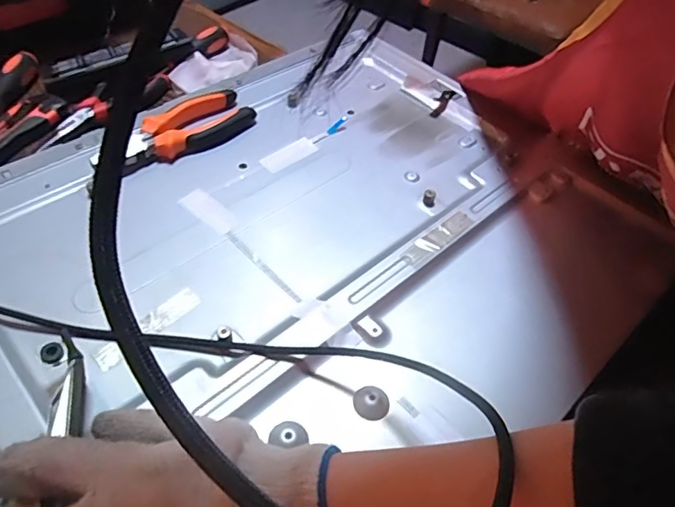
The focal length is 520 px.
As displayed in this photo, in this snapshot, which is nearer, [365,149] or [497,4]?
[365,149]

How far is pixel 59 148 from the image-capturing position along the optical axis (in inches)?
18.12

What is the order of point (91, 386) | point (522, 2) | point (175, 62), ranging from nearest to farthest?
point (91, 386) < point (175, 62) < point (522, 2)

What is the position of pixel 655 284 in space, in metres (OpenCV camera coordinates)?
(0.258, 0.025, 0.422)

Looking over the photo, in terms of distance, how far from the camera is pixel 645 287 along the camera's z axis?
1.376 ft

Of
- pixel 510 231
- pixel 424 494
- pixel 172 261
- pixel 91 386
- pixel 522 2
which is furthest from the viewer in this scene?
pixel 522 2

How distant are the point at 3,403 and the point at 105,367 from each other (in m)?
0.06

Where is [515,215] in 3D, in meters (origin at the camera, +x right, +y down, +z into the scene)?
(0.155, -0.033, 0.454)

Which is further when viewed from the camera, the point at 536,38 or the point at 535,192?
the point at 536,38

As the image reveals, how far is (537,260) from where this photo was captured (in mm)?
432

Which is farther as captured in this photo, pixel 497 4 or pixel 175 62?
pixel 497 4

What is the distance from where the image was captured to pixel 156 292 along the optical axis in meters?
0.38

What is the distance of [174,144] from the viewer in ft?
1.54

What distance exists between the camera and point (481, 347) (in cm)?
37.6

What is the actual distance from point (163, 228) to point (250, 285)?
90 mm

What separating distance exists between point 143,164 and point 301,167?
14.0cm

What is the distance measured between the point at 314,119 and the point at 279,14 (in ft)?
5.64

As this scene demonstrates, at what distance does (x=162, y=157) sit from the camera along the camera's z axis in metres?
0.47

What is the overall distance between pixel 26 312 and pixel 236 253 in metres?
0.15

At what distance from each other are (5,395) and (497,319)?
332 mm

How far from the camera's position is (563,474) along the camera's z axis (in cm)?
19.7

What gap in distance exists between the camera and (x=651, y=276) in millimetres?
428

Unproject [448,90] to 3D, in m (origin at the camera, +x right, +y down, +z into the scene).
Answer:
(0.121, -0.178, 0.570)
